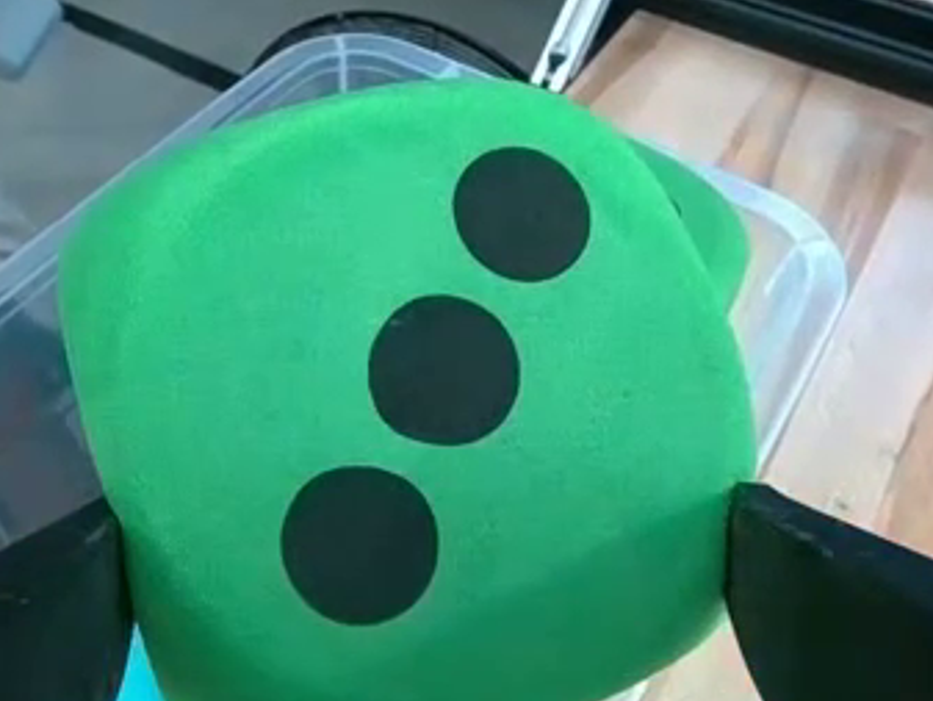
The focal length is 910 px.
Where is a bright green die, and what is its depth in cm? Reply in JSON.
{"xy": [411, 422], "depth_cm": 10.3}
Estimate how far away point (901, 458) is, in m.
0.38
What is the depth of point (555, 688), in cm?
10.3
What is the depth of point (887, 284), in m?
0.43
